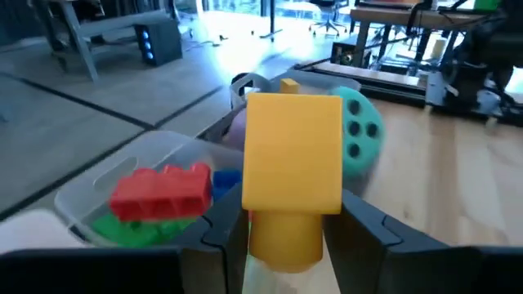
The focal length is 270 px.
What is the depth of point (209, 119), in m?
2.272
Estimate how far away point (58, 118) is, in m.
2.313
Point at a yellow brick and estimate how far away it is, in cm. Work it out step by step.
Location: (292, 131)
Endpoints: (291, 210), (295, 94)
Size in the image = √((295 − 291)² + (210 − 94)²) = 116 px
Actual size ≈ 3.7 cm
Depth = focal length × actual size / size in the image = 270 × 3.7 / 116 = 8.6 cm
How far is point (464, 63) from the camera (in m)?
0.474
